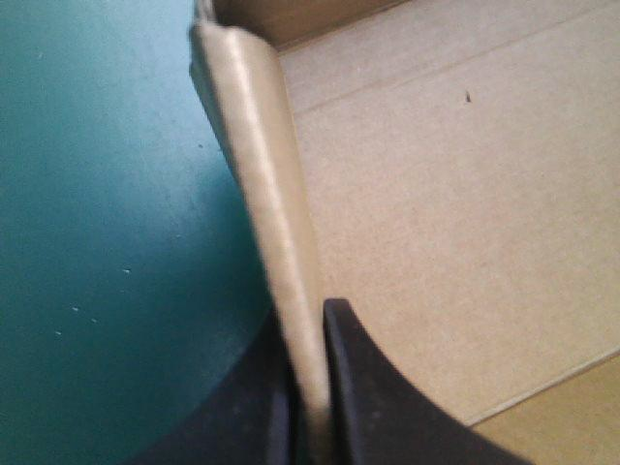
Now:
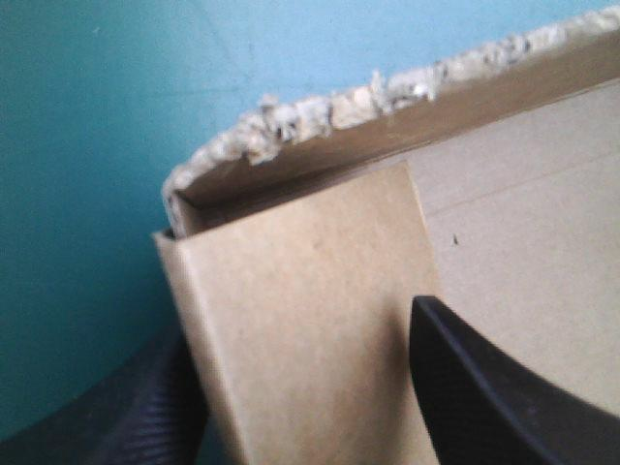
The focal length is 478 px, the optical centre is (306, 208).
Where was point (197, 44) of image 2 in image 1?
[113, 52]
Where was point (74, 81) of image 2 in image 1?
[33, 93]
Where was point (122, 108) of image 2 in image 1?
[70, 105]
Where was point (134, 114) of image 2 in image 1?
[79, 107]
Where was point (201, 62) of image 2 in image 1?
[118, 64]
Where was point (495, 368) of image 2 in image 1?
on the gripper
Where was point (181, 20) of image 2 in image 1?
[99, 39]
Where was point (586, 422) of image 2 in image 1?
on the gripper
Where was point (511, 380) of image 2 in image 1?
on the gripper
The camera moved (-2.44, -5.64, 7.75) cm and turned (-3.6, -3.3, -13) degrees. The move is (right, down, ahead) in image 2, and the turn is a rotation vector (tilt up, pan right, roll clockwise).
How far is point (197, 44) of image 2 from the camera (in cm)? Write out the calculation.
In image 1: (113, 52)
Lens distortion: small
With the camera's turn undone = (113, 52) rotated by (3.6, 3.3, 13) degrees = (183, -15)
Shift in y = -15 - 44 = -59 px
Pixels from centre = -15 - 208 = -223 px
Depth = (focal length · move down - pixels from centre · move ahead) / shift = (478 · (-5.64) - (-223) · 7.75) / (-59) = (-2695.92 - (-1728.25)) / (-59) = -967.67 / (-59) = 16.4 cm
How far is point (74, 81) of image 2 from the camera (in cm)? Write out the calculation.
In image 1: (33, 93)
Lens distortion: small
With the camera's turn undone = (33, 93) rotated by (3.6, 3.3, 13) degrees = (98, 9)
Shift in y = 9 - 81 = -72 px
Pixels from centre = 9 - 208 = -199 px
Depth = (focal length · move down - pixels from centre · move ahead) / shift = (478 · (-5.64) - (-199) · 7.75) / (-72) = (-2695.92 - (-1542.25)) / (-72) = -1153.67 / (-72) = 16.0 cm
